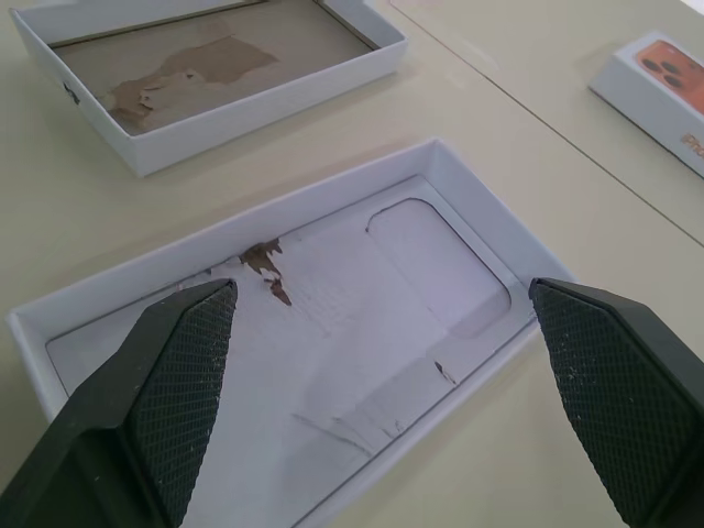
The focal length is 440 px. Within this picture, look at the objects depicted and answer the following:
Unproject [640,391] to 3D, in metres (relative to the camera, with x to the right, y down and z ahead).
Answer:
(0.045, 0.019, 0.065)

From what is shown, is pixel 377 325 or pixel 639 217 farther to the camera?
pixel 639 217

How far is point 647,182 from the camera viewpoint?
297mm

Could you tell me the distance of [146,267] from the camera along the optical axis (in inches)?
5.97

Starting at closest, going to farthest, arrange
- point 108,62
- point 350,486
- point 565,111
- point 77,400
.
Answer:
point 77,400 → point 350,486 → point 108,62 → point 565,111

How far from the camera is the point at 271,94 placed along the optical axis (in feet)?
0.713

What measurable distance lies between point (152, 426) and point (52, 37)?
0.245 m

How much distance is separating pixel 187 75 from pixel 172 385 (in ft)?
0.725

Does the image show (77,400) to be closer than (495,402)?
Yes

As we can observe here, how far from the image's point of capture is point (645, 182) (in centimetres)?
29.7

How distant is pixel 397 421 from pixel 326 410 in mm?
27

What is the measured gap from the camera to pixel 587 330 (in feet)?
0.258

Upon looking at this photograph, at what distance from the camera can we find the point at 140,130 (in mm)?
210

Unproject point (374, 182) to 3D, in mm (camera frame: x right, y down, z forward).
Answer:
(14, -40, 215)

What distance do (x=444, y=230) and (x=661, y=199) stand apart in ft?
0.581

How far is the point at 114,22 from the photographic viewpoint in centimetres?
23.8

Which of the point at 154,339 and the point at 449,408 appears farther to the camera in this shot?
the point at 449,408

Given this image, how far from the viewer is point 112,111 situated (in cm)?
21.1

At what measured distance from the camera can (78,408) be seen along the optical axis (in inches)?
2.26

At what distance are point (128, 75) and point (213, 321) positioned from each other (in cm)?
20.2

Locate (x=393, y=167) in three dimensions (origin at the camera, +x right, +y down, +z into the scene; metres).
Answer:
(0.023, -0.048, 0.216)

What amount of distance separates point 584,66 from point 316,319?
35.1cm

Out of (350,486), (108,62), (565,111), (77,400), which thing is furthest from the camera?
(565,111)
